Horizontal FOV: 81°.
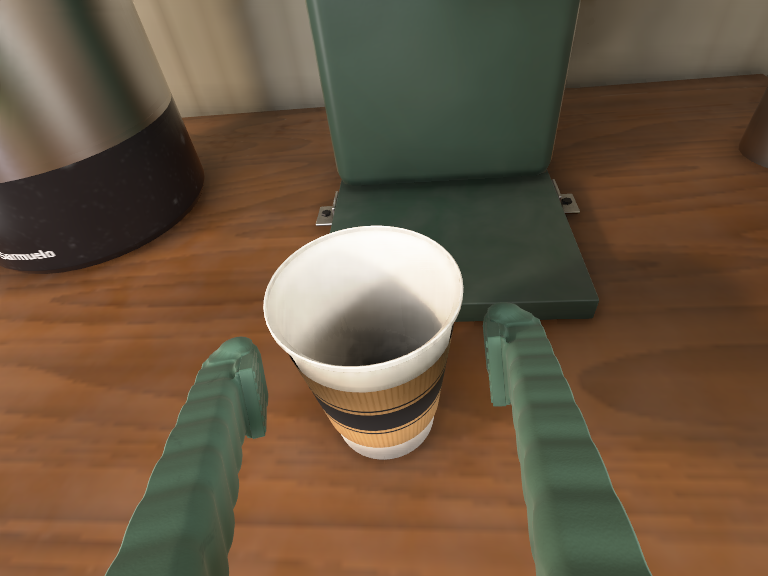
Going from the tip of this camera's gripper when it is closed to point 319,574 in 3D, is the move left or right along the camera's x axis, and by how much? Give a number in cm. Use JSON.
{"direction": "left", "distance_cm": 2.7}

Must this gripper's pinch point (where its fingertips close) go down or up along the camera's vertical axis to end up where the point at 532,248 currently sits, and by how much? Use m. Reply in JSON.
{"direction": "up", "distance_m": 0.067}

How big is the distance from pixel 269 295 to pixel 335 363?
0.266ft

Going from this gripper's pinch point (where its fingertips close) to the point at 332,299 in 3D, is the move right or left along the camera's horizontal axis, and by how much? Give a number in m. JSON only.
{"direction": "left", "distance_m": 0.024}

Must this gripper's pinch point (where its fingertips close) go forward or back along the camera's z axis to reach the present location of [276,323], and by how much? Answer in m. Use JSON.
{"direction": "back", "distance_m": 0.034}

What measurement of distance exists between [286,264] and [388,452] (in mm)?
119

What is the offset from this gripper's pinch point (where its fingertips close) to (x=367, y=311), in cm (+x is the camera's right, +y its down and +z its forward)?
(-0.5, -2.2, 3.5)

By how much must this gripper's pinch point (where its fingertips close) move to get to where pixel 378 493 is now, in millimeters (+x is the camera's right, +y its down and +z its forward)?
(2, 77, 15)

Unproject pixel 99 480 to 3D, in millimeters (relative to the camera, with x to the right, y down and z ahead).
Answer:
(-170, 115, 267)

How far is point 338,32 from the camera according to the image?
13.05 inches

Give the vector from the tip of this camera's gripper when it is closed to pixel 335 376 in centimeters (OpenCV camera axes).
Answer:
(-1.5, 0.0, -4.8)

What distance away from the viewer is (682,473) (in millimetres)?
238

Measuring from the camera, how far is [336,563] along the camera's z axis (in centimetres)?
22.4

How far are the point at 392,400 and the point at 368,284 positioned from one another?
77 mm

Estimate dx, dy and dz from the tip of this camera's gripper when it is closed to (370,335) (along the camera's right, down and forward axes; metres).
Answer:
(-0.004, -0.007, 0.047)

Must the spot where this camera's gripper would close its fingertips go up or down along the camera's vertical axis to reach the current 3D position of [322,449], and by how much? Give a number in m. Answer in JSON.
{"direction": "down", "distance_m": 0.060}

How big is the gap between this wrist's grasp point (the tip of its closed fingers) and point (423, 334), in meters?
0.041

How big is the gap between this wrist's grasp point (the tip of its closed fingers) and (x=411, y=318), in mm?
41

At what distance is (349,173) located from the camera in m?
0.415

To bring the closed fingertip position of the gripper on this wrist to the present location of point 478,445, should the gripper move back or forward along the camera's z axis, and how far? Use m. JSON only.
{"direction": "forward", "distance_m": 0.029}
